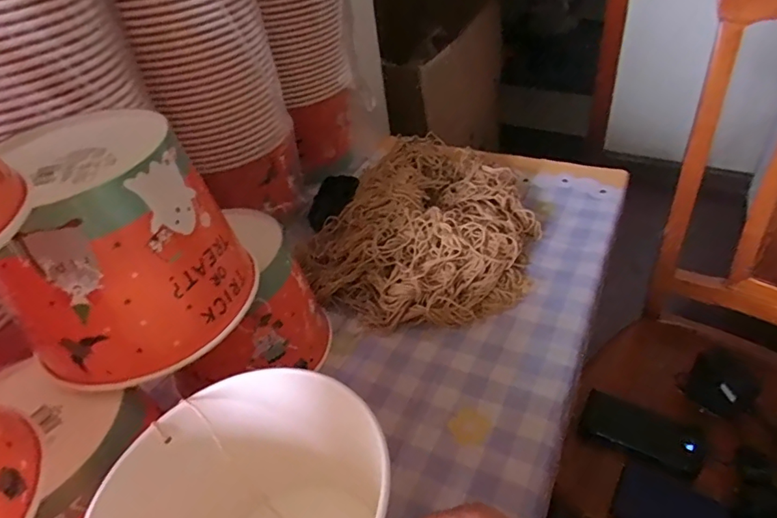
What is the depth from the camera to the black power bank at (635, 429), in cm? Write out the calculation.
Edges: (582, 411), (705, 458)
Physical span across the line of sight ≈ 18.2 cm
Span in the image = √((705 − 582)² + (458 − 411)²) = 132 px
Focal length ≈ 500 px
Depth = focal length × physical span ÷ span in the image = 500 × 18.2 ÷ 132 = 68.9 cm
